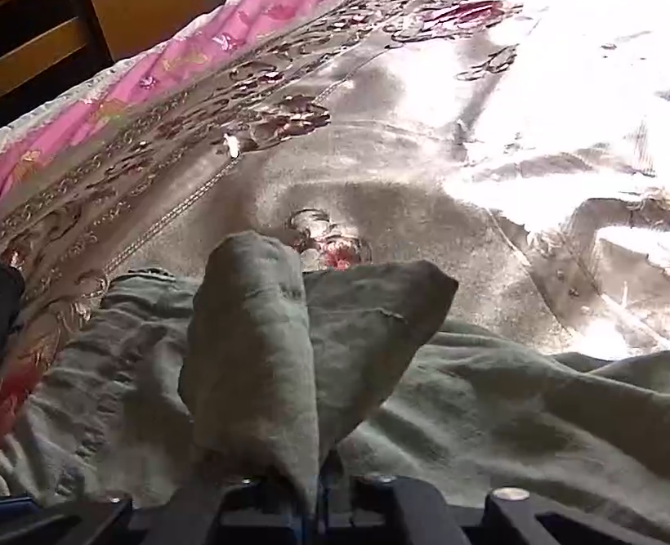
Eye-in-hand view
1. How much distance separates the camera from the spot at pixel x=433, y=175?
Roughly 36.0 cm.
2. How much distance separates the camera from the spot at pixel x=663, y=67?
Roughly 47.7 cm.
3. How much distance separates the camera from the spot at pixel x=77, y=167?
Roughly 50.6 cm.
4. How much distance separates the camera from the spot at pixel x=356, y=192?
Roughly 35.3 cm.
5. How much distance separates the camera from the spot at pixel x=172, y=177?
Roughly 43.0 cm.
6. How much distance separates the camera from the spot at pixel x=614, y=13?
Roughly 59.9 cm.
